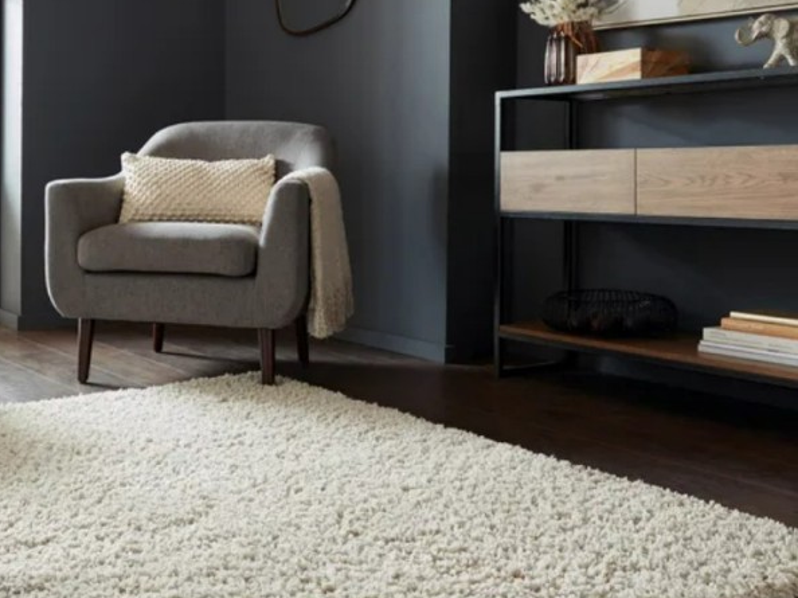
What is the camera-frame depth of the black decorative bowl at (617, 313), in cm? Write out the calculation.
Edge pixels: (541, 313), (677, 313)
True span parallel to the image plane ~ 38.8 cm
Span in the image = 677 - 541 = 136 px
Focal length ~ 1130 px
Depth = focal length * true span / span in the image = 1130 * 38.8 / 136 = 322.4 cm
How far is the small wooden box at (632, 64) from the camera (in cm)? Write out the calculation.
Edge pixels: (576, 70), (689, 58)
True span parallel to the image plane ~ 31.8 cm
Span in the image = sqrt((689 - 576)**2 + (70 - 58)**2) = 114 px
Depth = focal length * true span / span in the image = 1130 * 31.8 / 114 = 315.2 cm
